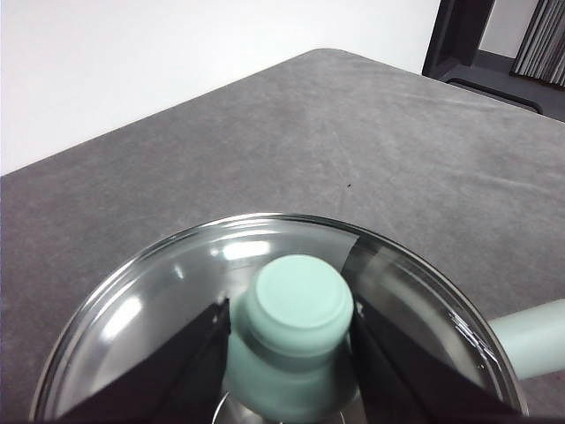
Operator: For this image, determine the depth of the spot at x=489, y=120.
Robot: 60.7 cm.
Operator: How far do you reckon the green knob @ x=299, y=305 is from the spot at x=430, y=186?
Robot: 40.0 cm.
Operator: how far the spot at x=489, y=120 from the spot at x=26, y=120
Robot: 60.9 cm.
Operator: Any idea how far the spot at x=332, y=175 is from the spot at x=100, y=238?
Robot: 25.7 cm.
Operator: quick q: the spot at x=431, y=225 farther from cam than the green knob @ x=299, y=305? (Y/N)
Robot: Y.
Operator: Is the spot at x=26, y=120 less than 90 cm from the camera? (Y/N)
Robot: Y.
